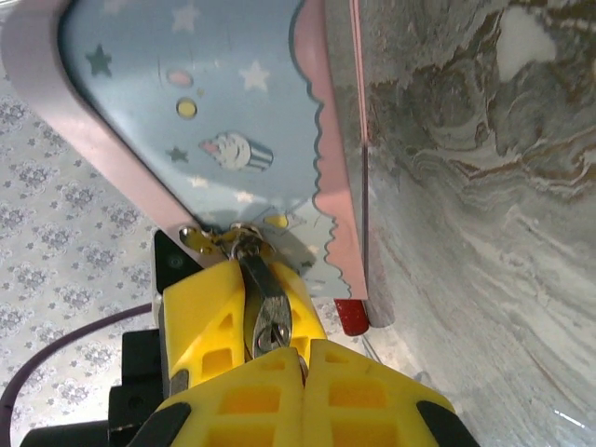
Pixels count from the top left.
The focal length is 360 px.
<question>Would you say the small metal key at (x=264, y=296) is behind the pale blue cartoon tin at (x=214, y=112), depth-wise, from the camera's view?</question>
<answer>yes</answer>
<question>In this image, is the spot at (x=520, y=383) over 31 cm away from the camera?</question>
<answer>no</answer>
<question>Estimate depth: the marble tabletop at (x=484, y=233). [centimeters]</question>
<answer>14.4 cm</answer>
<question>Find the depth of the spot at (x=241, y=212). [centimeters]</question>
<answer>12.6 cm</answer>
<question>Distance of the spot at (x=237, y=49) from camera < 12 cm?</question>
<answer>yes</answer>
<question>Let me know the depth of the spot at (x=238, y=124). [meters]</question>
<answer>0.094 m</answer>
